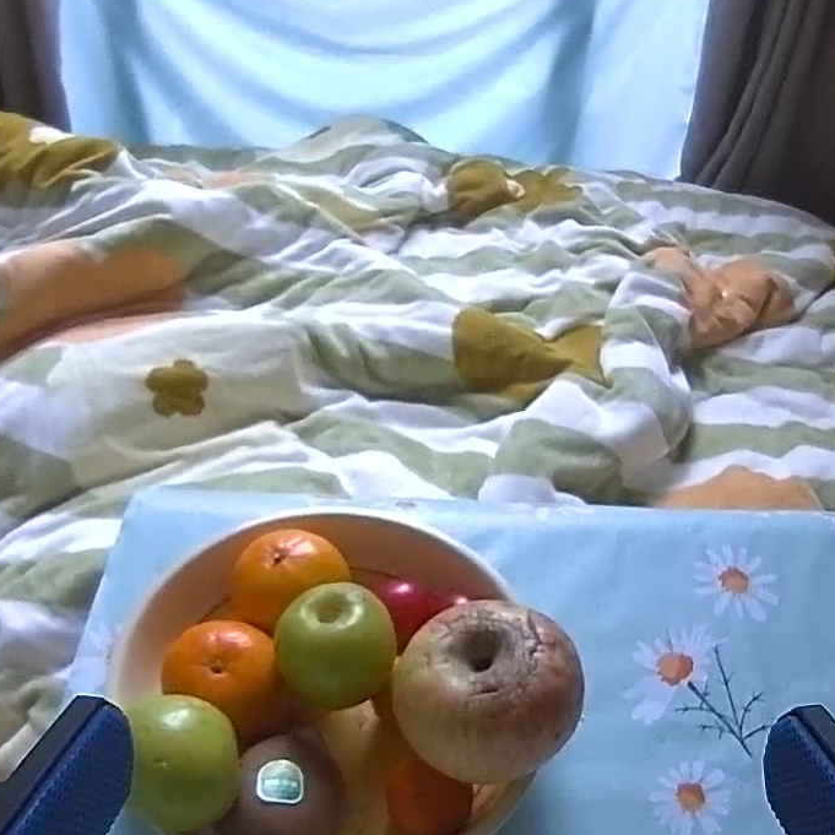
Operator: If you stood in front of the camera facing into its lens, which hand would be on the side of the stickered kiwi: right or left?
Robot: Right.
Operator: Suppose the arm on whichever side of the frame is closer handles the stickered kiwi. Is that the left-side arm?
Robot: Yes.
